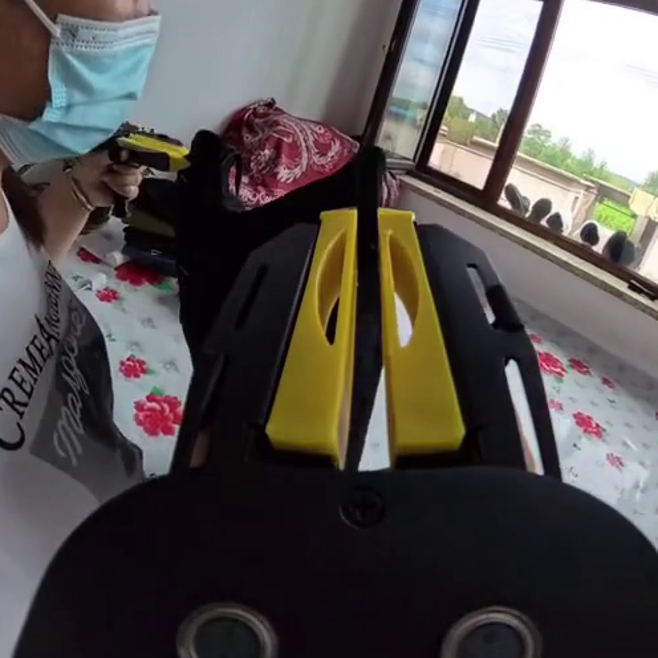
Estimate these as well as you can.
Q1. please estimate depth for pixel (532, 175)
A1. Its depth is about 7.0 feet.

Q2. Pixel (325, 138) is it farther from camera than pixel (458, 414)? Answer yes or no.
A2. yes

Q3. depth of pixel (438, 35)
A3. The camera is 6.3 feet from pixel (438, 35).

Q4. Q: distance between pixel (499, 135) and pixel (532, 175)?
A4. About 1.2 feet apart.

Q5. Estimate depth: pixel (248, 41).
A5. Somewhere near 5.5 feet.

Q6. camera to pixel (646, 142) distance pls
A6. It's about 5.0 feet away.

